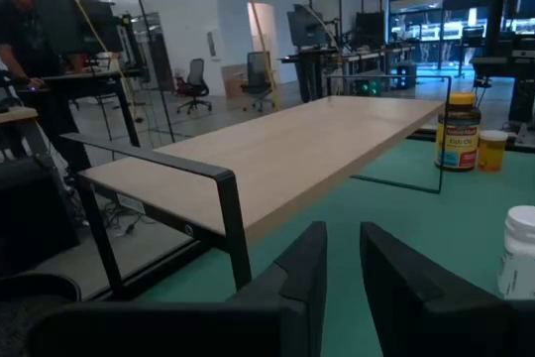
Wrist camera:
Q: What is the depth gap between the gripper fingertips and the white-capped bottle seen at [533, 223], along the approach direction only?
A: In the gripper's forward direction, the gap from the tips to the white-capped bottle seen at [533, 223] measures 0.141 metres.
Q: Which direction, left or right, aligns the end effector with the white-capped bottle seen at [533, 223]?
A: The lateral correction needed for the white-capped bottle seen at [533, 223] is to the right.
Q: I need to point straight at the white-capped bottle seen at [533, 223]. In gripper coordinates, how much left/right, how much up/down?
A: To center the white-capped bottle seen at [533, 223] on the tool axis, the gripper moves 0.171 metres right and 0.068 metres down.
